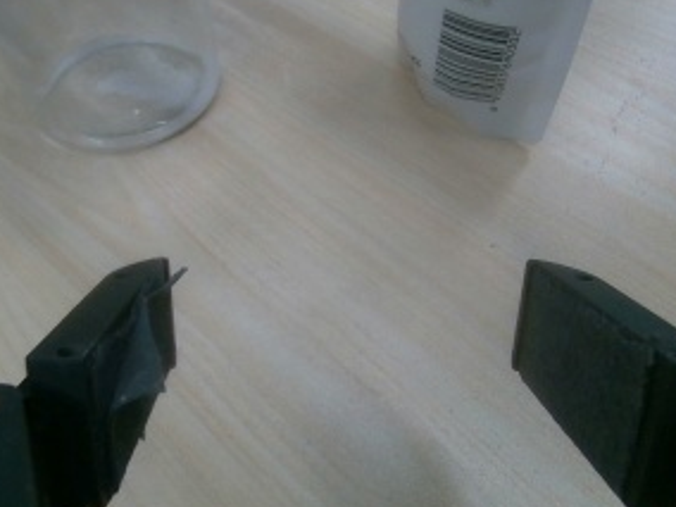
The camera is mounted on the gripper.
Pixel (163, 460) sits 13.1 cm from the camera.
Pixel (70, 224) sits 17.5 cm from the camera.
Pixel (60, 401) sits 6.2 cm from the camera.
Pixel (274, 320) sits 15.5 cm from the camera.
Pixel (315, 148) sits 19.8 cm from the camera.
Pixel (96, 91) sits 17.9 cm from the camera.
